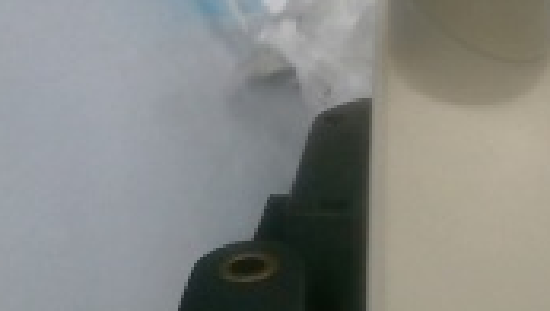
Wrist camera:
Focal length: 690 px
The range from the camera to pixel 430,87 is 4 in.
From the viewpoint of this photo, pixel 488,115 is 4 in away.
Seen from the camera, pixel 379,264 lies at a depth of 3 in.
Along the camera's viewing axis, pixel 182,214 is 8 in out.
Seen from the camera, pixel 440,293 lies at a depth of 3 in.
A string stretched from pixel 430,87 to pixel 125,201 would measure 5 in.
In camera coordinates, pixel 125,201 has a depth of 8 in.
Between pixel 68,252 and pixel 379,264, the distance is 5 in.
